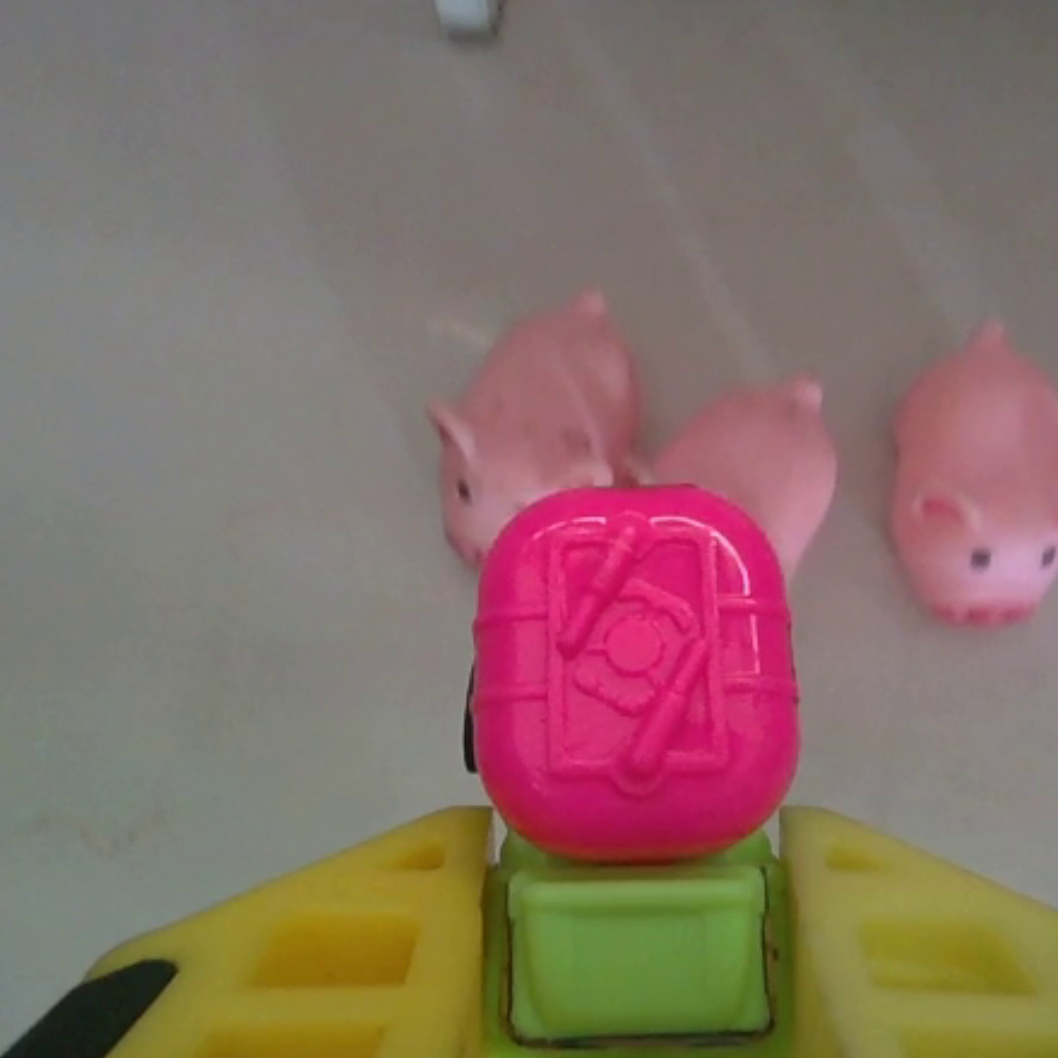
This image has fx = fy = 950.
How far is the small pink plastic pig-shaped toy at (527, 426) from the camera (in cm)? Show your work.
Real size ≈ 3.8 cm
Endpoints: (441, 476), (633, 365)
Size in the image = sqrt((633 - 441)^2 + (476 - 365)^2) = 222 px
Distance = focal length * real size / size in the image = 950 * 3.8 / 222 = 16.3 cm
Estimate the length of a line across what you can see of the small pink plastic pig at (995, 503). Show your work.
Real size ≈ 4.1 cm
Endpoints: (906, 393), (1054, 576)
Size in the image = sqrt((1054 - 906)^2 + (576 - 393)^2) = 235 px
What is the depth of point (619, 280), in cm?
19.5
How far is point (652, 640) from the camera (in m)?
0.076
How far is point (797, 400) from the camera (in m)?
0.159
